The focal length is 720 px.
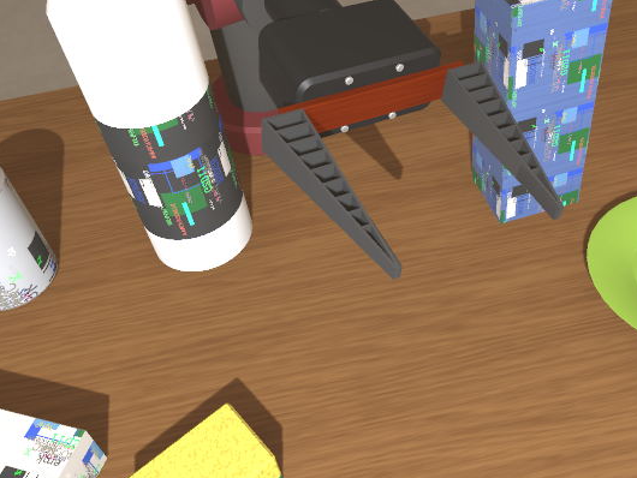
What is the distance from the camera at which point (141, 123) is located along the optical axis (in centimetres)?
49.4

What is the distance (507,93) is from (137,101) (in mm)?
255

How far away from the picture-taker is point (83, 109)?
0.796 meters

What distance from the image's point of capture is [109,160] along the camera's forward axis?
0.729m

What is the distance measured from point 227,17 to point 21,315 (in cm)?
29.9

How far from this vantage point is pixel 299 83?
1.333 ft

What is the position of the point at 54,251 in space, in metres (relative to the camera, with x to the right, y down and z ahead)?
(-0.236, 0.011, 0.650)

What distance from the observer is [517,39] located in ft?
1.533

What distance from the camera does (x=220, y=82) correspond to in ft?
2.409

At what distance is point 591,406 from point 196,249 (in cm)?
32.2

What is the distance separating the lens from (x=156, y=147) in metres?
0.510

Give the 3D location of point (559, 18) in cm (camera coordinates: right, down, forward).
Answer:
(15.9, -14.6, 46.4)

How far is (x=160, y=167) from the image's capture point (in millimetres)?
524

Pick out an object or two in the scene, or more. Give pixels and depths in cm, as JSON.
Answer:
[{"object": "sponge", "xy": [207, 468], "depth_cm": 45.2}, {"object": "box", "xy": [541, 66], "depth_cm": 48.9}]
